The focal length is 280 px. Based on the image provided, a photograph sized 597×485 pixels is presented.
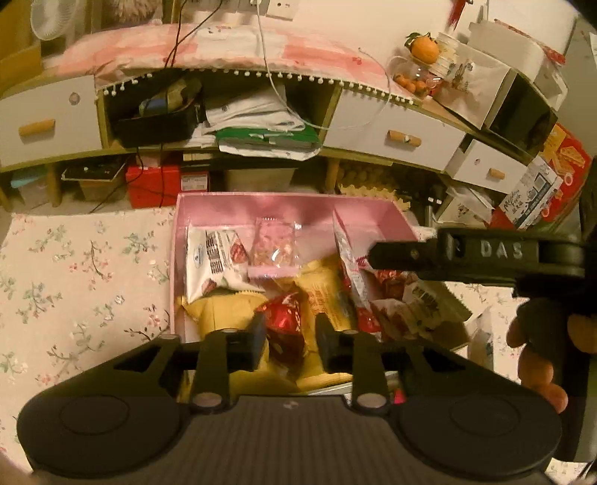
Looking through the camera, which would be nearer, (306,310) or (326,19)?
(306,310)

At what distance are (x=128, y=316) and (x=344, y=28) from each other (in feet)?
3.034

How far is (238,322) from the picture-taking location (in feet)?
0.574

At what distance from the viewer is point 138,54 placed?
1.271 feet

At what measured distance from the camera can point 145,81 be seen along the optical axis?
1.413ft

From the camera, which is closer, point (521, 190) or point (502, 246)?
point (502, 246)

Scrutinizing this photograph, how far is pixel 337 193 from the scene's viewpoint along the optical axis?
0.900 metres

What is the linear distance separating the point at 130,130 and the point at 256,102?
0.302 meters

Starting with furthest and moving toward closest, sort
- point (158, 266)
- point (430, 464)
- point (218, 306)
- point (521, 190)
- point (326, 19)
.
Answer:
point (521, 190) > point (326, 19) > point (158, 266) > point (218, 306) > point (430, 464)

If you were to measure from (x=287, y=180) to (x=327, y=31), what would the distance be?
0.504 metres

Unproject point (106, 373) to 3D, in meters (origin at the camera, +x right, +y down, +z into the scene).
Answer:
(-0.052, 0.033, 0.060)

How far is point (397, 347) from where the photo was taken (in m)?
0.087

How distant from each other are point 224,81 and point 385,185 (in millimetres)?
661

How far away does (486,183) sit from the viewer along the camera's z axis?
846mm

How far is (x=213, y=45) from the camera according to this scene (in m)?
0.444

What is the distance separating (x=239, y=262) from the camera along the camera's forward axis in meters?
0.225

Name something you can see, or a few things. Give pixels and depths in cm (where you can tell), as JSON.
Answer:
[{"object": "small red snack", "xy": [284, 328], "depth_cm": 19.7}, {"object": "clear pink pack", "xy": [274, 248]}, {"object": "floral cloth", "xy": [75, 284], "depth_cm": 20.2}, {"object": "pink box", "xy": [291, 211], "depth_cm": 30.4}, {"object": "white pack", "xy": [215, 261], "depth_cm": 21.4}]

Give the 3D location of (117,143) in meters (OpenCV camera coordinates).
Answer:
(-0.414, -0.270, 0.537)
